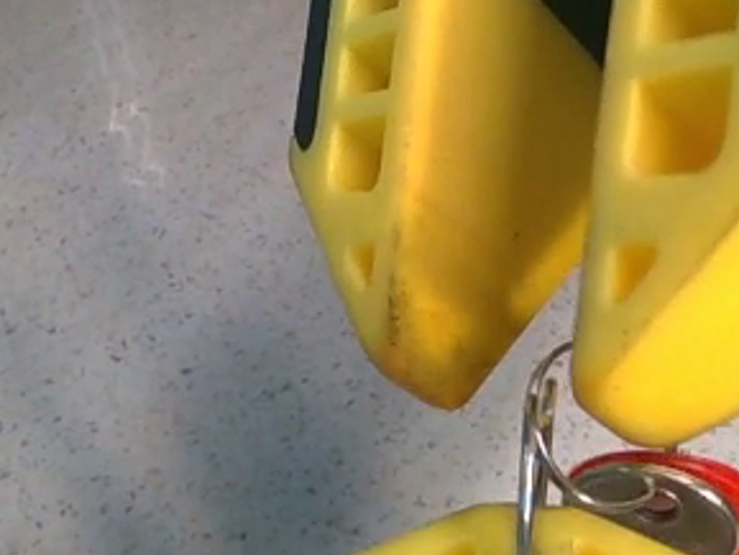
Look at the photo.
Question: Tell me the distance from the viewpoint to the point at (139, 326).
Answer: 43.0cm

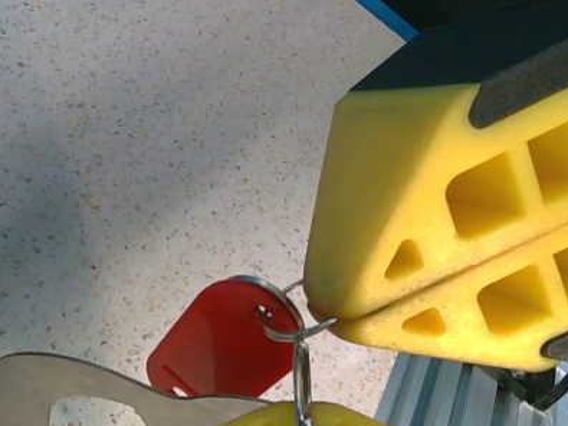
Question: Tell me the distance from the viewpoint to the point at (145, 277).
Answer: 29.3cm

